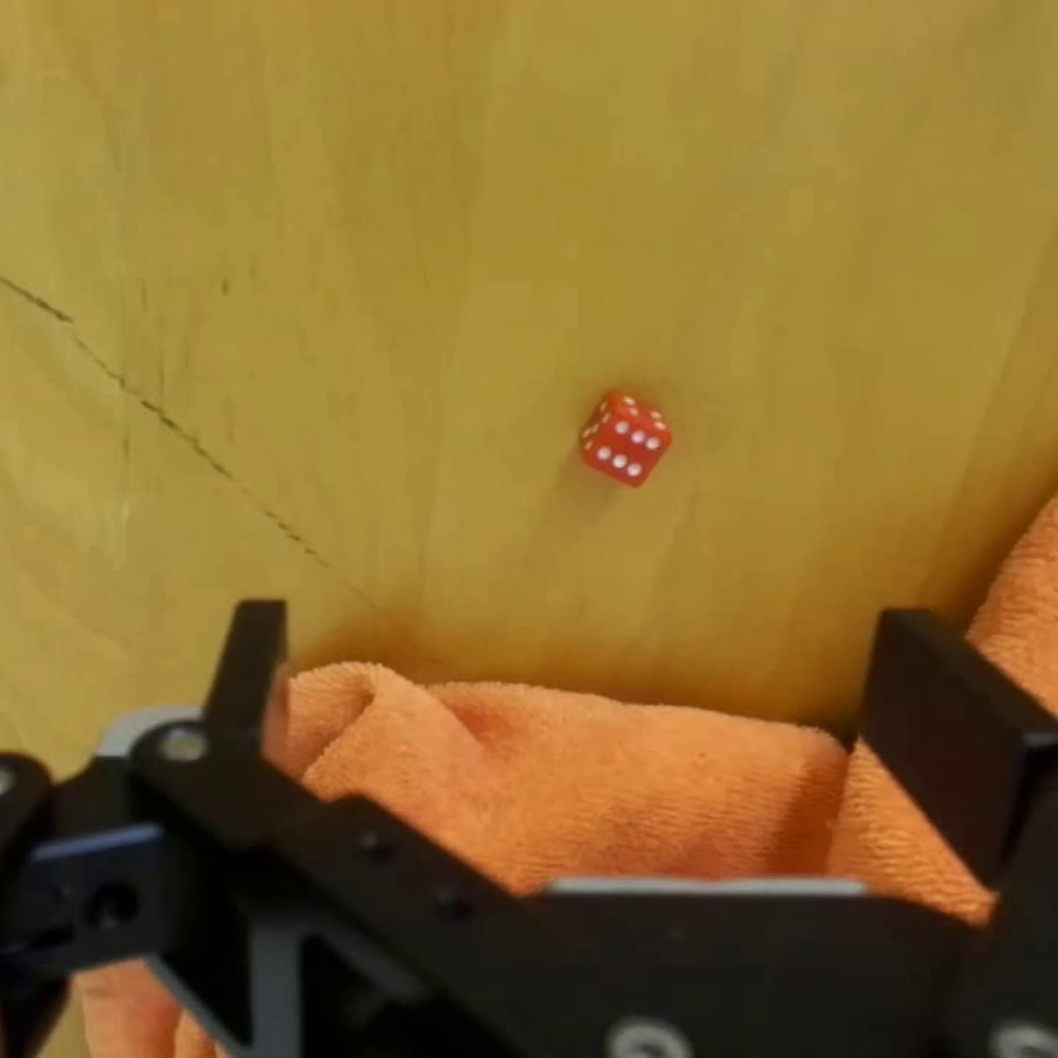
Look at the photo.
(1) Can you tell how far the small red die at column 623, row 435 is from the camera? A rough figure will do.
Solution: 25 cm
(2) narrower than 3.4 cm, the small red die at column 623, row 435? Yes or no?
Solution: yes
